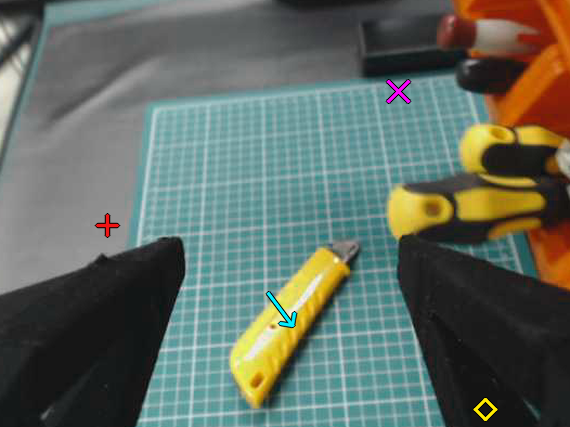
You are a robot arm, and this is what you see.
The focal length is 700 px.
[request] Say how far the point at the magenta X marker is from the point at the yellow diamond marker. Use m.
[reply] 0.49 m
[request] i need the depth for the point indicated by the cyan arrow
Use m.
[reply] 0.45 m
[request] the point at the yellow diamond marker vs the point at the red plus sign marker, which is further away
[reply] The point at the red plus sign marker
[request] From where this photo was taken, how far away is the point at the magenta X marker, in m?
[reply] 0.59 m
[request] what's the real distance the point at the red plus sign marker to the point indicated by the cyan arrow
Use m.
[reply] 0.18 m
